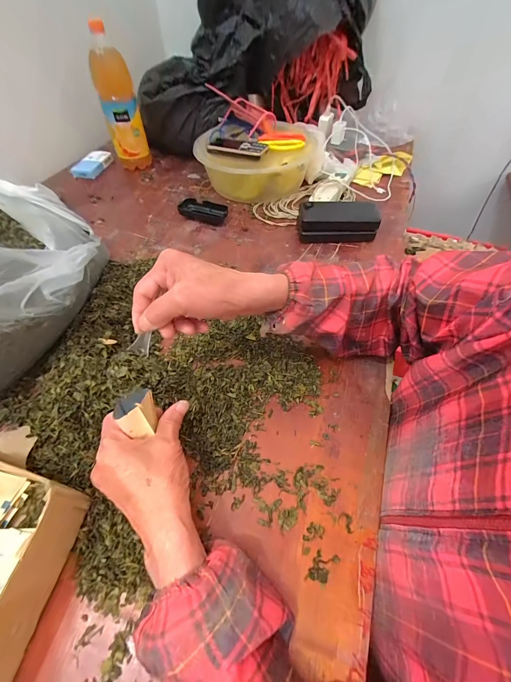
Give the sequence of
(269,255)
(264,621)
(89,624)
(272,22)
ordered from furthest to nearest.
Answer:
(272,22), (269,255), (89,624), (264,621)

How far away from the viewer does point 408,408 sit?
0.354m

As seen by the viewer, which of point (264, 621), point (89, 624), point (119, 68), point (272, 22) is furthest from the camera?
point (272, 22)

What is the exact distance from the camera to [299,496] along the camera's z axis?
32.7 centimetres

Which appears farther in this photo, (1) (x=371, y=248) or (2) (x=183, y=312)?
(1) (x=371, y=248)

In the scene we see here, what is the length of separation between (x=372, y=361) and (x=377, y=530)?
0.702 feet

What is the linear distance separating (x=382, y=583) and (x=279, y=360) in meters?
0.264

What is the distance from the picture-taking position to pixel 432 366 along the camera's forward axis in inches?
12.13

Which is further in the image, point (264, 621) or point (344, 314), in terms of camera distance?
point (344, 314)

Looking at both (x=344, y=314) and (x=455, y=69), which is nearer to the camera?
(x=344, y=314)

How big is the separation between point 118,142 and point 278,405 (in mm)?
779

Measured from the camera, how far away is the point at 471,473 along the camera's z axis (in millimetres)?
218

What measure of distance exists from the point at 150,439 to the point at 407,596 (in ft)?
0.856

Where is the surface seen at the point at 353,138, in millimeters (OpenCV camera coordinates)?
(259, -536, 768)

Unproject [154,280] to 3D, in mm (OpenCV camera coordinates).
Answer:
(-96, -58, 278)

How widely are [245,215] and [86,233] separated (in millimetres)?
331

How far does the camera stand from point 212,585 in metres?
0.212

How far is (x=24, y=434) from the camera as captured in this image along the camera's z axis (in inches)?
13.59

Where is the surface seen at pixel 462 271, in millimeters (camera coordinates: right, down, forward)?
(215, -72, 303)

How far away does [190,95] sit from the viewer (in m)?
0.689

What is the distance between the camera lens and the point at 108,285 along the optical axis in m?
0.454

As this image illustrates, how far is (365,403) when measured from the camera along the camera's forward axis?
15.34 inches

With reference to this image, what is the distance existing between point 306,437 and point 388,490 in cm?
10.2
